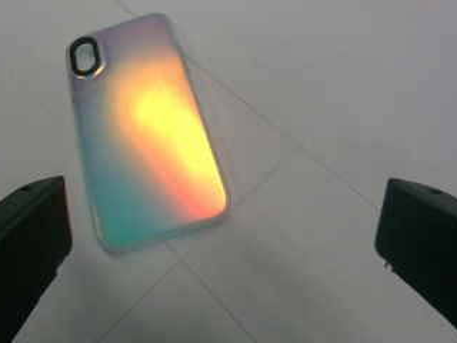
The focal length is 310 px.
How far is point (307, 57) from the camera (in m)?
0.20
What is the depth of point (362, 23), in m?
0.21
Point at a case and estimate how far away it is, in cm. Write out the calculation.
Pixel: (157, 189)
Edges: (82, 147), (198, 113)
Apparent span = √((198 − 82)² + (147 − 113)²) = 121 px
Physical span ≈ 7.3 cm
Depth = focal length × physical span / apparent span = 310 × 7.3 / 121 = 18.7 cm
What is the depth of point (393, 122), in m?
0.18
